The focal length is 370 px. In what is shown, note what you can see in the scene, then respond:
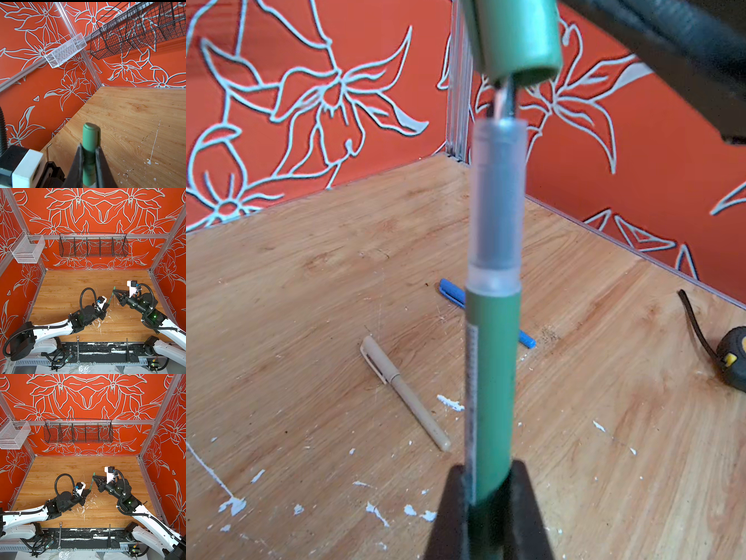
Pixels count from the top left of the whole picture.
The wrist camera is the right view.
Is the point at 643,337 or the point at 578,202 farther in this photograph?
the point at 578,202

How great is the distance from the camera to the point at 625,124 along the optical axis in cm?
58.2

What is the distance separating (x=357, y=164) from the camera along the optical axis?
0.692m

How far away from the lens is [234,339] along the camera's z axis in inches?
15.46

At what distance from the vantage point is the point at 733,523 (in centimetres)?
29.2

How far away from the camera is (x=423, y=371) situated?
0.380 metres

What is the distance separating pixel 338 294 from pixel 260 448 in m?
0.178

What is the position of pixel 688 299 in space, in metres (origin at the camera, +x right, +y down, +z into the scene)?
(0.298, 0.024, 0.491)

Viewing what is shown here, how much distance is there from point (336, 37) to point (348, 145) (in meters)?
0.155

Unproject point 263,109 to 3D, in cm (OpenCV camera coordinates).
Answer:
(-28.9, -23.0, 54.2)

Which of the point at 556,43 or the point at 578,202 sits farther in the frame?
the point at 578,202

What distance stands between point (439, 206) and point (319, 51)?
27.7cm

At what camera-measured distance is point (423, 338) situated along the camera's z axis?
1.347 feet

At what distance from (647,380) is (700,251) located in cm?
29.9

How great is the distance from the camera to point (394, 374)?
1.192 feet

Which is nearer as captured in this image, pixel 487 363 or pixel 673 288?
pixel 487 363

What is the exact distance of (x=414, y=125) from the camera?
29.37 inches

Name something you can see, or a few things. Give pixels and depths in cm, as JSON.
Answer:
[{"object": "blue pen", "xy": [452, 290], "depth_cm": 45.6}, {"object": "tan pen", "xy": [403, 391], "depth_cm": 35.6}, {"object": "green pen", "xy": [492, 365], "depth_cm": 7.9}]
